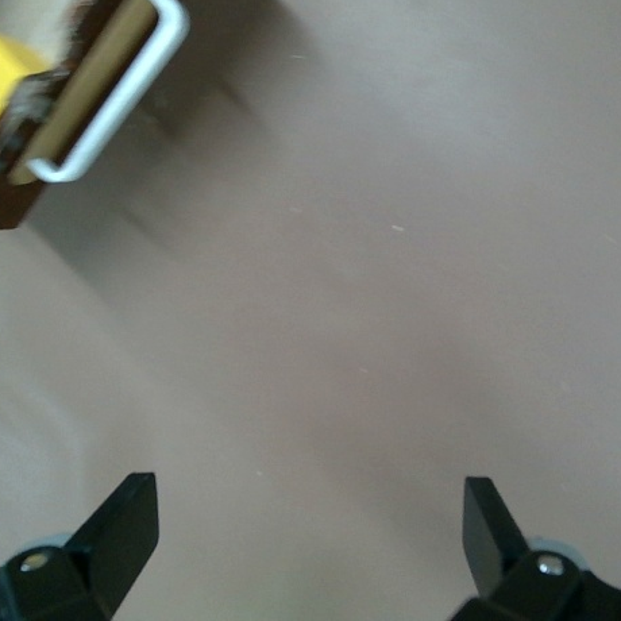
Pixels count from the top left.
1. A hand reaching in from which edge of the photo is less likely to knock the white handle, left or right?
right
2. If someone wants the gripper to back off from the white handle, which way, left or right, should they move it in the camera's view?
right
